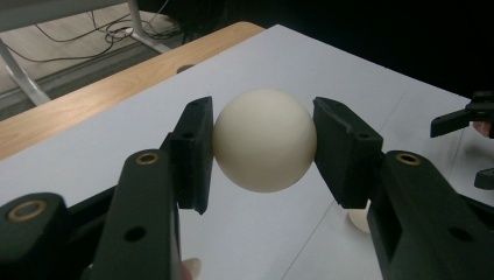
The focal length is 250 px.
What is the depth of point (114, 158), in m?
0.287
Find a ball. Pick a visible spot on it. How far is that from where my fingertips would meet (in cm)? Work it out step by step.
Where the fingertips would meet: pixel (257, 129), depth ~ 10.8 cm
Ball: pixel (265, 138), depth ~ 9.6 cm
Ahead = object depth - fingertip depth = 9.6 - 10.8 = -1.2 cm
Right of the fingertips ~ 0.2 cm
Down from the fingertips ~ 0.4 cm
Total distance = sqrt(ahead**2 + right**2 + down**2) = sqrt((-1.2)**2 + 0.2**2 + 0.4**2) = 1.3 cm
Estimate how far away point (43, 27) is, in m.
1.973
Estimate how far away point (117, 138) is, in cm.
30.9
